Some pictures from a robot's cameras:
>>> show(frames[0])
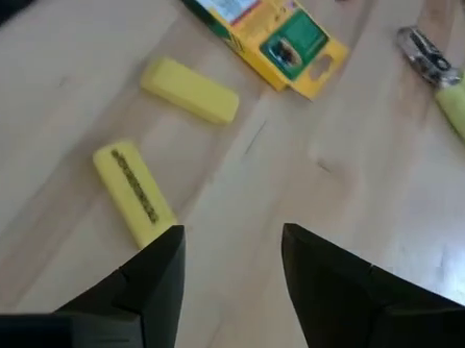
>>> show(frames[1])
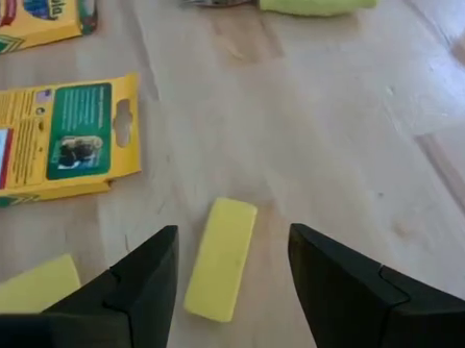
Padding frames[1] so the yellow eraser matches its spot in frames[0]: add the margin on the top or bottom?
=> Bottom.
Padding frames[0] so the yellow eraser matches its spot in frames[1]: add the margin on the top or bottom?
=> Top.
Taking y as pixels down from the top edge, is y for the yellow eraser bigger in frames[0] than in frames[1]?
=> No.
